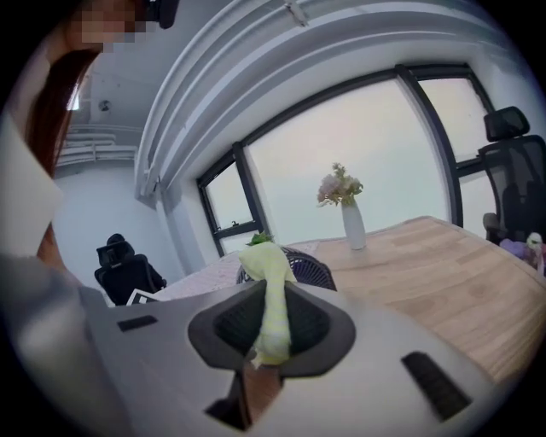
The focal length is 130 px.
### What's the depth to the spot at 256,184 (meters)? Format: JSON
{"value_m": 1.304}

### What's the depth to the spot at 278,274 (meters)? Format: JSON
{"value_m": 0.102}

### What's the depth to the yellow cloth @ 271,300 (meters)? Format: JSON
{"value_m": 0.095}

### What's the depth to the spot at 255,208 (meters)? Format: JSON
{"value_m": 1.273}

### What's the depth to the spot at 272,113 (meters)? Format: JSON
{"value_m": 0.955}

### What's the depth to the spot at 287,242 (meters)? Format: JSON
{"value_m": 1.291}

